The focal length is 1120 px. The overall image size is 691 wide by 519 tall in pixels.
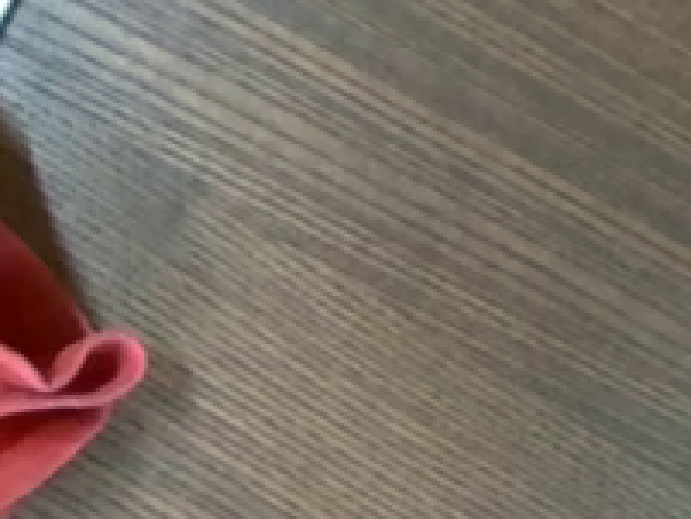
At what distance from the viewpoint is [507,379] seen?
0.213m

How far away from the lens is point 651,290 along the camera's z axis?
0.712 ft

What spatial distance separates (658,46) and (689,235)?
1.47 inches

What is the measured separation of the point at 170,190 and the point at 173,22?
3.0cm

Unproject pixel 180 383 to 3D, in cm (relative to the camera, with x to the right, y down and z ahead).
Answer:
(-3.0, 2.3, 20.6)

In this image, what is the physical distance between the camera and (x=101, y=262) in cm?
20.5

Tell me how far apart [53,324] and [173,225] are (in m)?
0.029

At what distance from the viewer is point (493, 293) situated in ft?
0.699

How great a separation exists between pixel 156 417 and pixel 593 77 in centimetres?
10.5

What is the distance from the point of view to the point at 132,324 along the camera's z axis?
20.5 centimetres

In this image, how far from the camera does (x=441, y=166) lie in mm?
212

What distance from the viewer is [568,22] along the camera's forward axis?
0.216 metres

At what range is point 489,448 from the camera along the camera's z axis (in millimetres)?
213

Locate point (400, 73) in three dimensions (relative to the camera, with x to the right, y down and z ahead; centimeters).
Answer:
(1.1, -3.4, 21.2)

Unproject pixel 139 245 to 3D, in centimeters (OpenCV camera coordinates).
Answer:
(-3.7, -0.2, 20.5)

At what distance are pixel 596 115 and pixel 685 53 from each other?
0.022m

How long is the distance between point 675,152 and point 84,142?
0.368ft

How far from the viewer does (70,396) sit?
17.3cm
